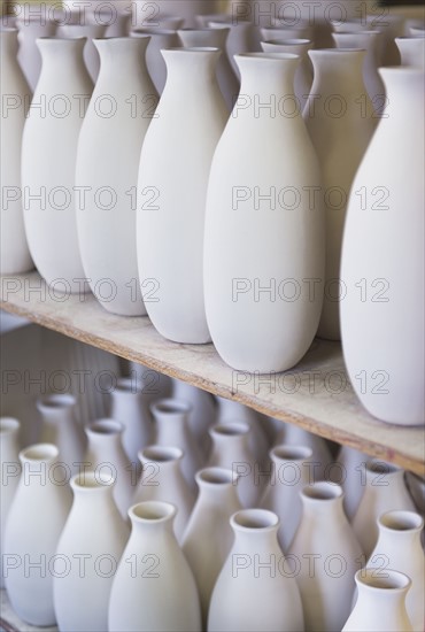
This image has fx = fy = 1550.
**Longest side of the unglazed vase at pixel x=263, y=225 — how long? Use a full sentence.**
In real life, the unglazed vase at pixel x=263, y=225 is about 0.8 feet long.

**Longest side of the small white vase at pixel x=178, y=193 — how long? Use a full sentence.**
In real life, the small white vase at pixel x=178, y=193 is about 0.8 feet long.

**Tell me the width of the unglazed vase at pixel x=263, y=225 in the real world. Use a full sentence.**
From the image, the width of the unglazed vase at pixel x=263, y=225 is estimated at 0.3 feet.

